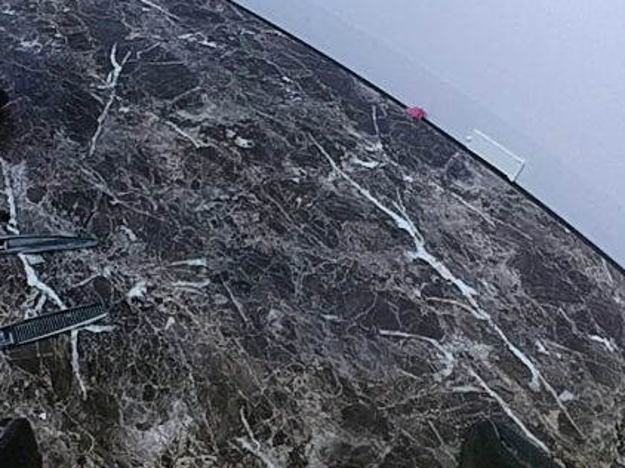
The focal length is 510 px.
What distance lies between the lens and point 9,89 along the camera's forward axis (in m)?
0.396

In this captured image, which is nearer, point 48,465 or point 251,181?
point 48,465

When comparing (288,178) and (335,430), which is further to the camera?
(288,178)

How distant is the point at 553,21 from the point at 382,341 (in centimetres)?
31.0

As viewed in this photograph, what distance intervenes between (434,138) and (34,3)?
0.483 meters

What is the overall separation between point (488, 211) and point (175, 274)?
272 mm

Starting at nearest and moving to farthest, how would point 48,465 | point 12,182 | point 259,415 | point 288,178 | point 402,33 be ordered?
point 48,465 < point 259,415 < point 12,182 < point 288,178 < point 402,33

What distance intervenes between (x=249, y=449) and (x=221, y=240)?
0.146 meters

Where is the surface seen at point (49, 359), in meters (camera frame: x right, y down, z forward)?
(-0.151, 0.076, 0.263)

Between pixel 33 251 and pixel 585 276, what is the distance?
445mm

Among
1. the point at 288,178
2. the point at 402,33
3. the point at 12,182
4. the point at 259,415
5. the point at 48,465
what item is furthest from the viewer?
the point at 402,33

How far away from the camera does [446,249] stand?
39.2cm

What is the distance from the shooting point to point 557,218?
1.583ft

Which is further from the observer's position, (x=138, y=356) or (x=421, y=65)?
(x=421, y=65)

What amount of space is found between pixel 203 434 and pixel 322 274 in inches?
5.43

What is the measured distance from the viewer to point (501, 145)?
0.490m

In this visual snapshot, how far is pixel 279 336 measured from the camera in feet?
1.027

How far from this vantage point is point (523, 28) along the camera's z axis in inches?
16.19

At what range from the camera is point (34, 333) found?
0.267m

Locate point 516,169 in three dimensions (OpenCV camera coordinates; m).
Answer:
(0.209, -0.062, 0.490)

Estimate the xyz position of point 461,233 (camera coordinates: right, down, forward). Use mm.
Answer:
(123, 0, 407)

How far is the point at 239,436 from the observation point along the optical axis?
0.267m

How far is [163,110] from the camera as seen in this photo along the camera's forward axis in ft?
1.380
